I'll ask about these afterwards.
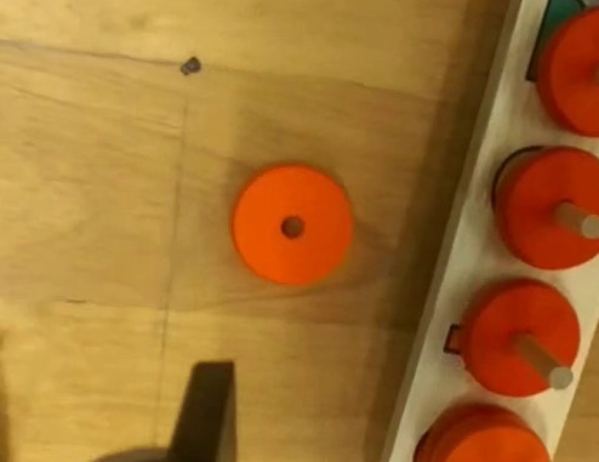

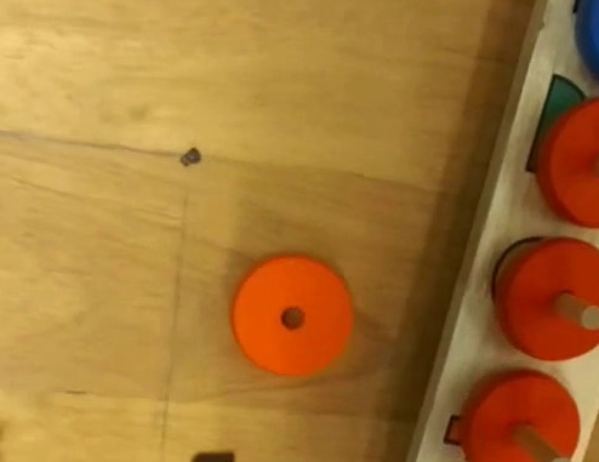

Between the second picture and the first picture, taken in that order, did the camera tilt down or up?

down

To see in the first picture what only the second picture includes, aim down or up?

up

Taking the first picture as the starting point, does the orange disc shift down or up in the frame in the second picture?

down

